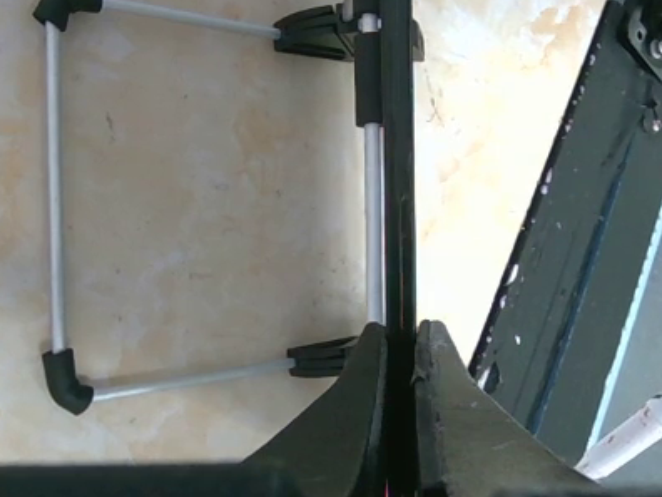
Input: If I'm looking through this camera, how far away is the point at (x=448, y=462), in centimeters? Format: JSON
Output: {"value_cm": 7.7}
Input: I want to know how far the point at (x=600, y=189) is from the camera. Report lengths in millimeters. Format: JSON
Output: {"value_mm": 464}
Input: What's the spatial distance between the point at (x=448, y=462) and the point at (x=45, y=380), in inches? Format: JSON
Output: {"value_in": 9.2}
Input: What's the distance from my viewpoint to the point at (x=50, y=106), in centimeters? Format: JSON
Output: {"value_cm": 27.6}
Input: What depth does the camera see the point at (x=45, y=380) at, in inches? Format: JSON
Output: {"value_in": 11.0}
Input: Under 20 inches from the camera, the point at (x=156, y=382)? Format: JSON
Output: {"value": true}
